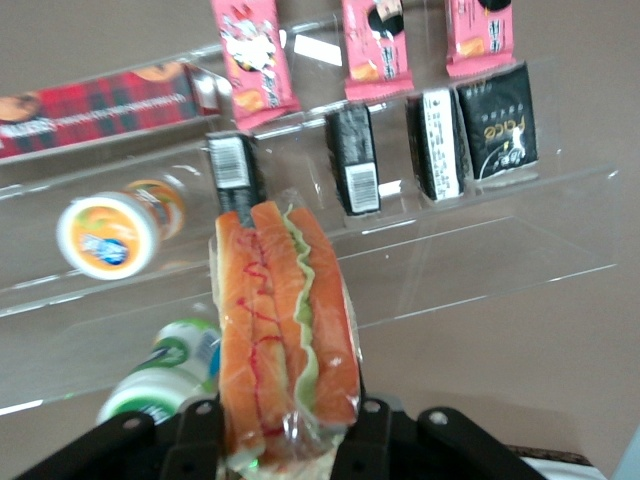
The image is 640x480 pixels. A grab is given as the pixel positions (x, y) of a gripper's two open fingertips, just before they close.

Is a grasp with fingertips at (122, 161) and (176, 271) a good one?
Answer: Yes

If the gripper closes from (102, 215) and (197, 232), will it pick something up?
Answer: No

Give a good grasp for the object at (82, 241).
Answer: [[92, 177], [158, 272]]

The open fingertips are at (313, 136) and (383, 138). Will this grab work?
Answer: Yes

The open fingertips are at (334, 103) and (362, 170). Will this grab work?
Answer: No

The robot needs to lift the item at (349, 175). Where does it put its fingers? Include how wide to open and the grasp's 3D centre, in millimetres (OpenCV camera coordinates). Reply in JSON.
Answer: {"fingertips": [[318, 173], [387, 173]], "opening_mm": 53, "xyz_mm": [22, -51, 293]}

